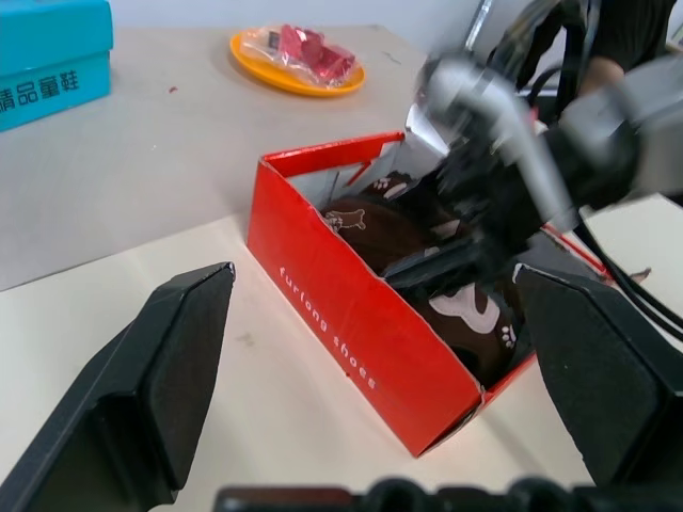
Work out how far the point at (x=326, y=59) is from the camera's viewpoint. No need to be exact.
Roughly 570 mm
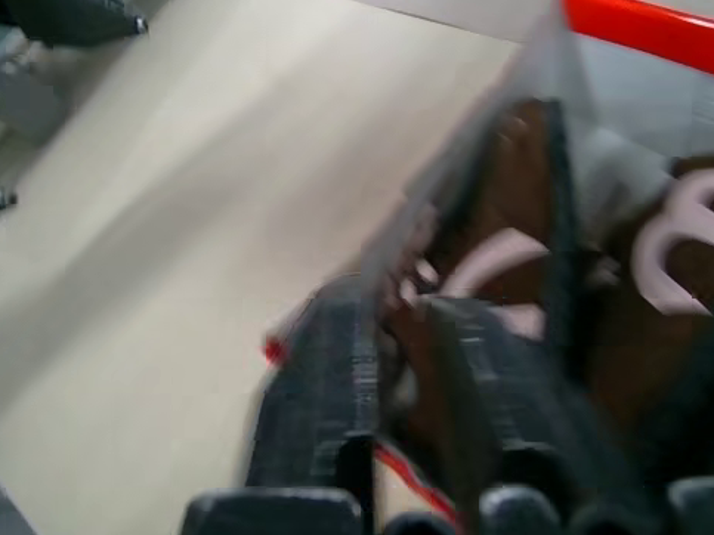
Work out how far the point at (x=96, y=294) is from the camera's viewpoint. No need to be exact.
Roughly 353 mm
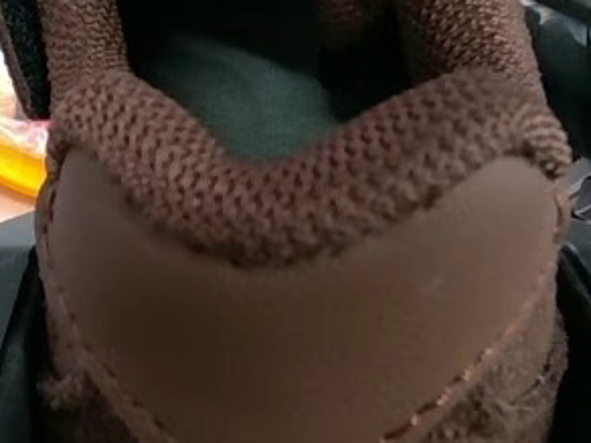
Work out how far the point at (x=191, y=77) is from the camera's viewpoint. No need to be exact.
Roughly 81 mm
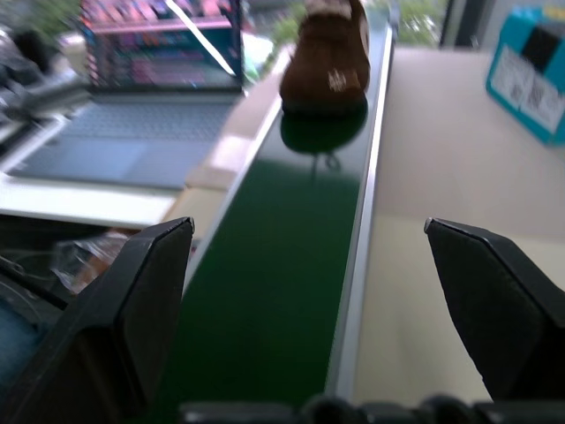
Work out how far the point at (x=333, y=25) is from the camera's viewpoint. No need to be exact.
Roughly 303 mm
